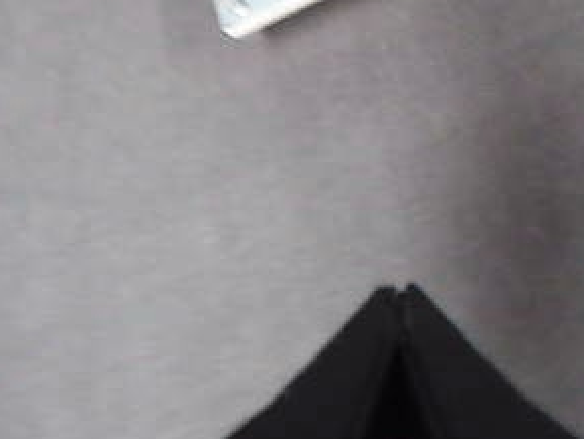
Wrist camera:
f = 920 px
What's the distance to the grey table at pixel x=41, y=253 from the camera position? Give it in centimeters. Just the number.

44.9

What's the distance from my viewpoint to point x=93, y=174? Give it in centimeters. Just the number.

44.9

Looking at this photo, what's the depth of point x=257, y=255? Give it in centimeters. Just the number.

40.2

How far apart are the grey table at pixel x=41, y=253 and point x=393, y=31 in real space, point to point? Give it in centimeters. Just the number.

19.4

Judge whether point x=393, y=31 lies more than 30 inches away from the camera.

no

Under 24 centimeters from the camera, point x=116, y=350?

no

